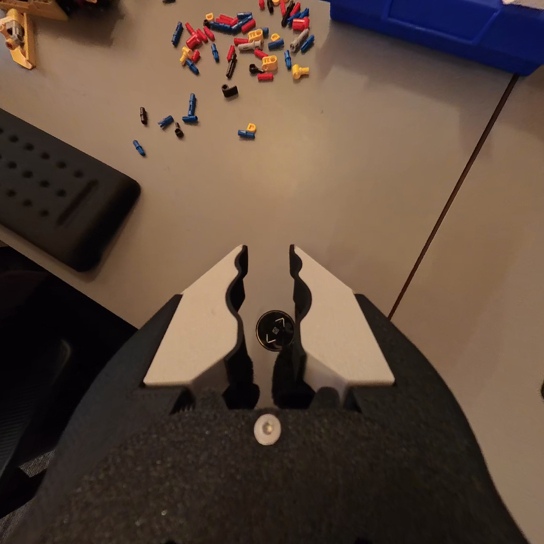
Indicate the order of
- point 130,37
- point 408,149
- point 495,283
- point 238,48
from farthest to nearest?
point 130,37 → point 238,48 → point 408,149 → point 495,283

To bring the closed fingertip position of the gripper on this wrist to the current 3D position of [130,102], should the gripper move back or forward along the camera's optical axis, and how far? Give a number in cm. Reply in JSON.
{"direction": "forward", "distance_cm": 9.2}

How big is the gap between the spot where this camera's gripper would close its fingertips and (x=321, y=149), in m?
0.127

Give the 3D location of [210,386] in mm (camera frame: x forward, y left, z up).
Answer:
(66, 18, -33)

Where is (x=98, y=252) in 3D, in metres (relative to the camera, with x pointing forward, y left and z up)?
(0.222, 0.169, 0.019)

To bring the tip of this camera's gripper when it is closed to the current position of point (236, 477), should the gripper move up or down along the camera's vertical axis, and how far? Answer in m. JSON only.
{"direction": "down", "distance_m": 0.054}

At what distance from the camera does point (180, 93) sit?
23.8 cm

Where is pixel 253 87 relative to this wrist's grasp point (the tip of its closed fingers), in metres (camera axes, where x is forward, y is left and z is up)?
(0.077, 0.018, 0.170)

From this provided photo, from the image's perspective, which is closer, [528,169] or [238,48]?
[528,169]

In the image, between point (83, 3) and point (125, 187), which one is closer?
point (125, 187)

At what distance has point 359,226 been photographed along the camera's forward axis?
202mm

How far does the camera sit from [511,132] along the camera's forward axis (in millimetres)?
196

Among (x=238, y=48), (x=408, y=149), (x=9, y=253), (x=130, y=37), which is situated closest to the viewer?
(x=408, y=149)

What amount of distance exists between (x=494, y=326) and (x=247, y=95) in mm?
303

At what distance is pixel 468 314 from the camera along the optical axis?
0.184 meters

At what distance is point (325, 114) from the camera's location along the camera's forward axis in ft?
0.714

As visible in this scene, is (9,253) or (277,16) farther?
(9,253)

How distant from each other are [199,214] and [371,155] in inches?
6.65

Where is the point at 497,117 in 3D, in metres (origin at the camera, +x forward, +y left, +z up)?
(0.199, -0.197, 0.134)

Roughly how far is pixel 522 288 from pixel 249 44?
331mm

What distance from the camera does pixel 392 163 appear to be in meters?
0.205

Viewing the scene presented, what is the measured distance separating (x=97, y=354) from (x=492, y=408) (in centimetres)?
38.7

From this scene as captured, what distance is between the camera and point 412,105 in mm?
209

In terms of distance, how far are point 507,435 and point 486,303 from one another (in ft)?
0.322

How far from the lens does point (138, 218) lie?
22.7cm

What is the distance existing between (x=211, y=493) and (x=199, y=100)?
29.7 centimetres

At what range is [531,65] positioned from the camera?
0.187m
